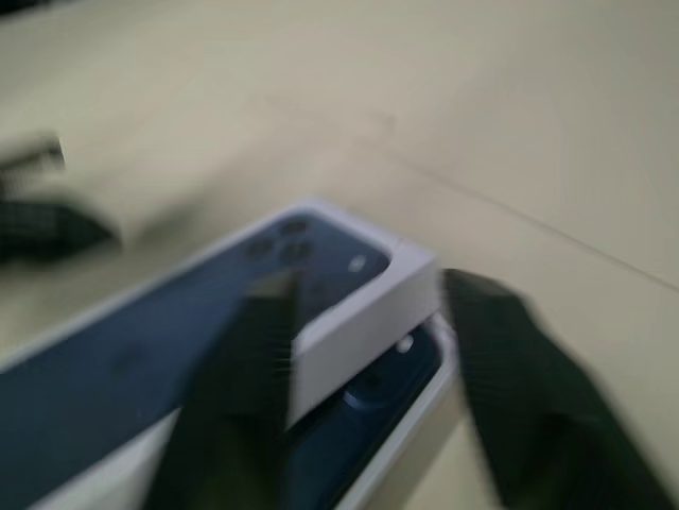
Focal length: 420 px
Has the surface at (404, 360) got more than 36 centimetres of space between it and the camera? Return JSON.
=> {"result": false}
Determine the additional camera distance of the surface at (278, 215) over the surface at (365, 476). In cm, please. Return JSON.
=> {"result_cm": 5.6}
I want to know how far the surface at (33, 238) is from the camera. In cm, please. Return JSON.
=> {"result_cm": 16.7}
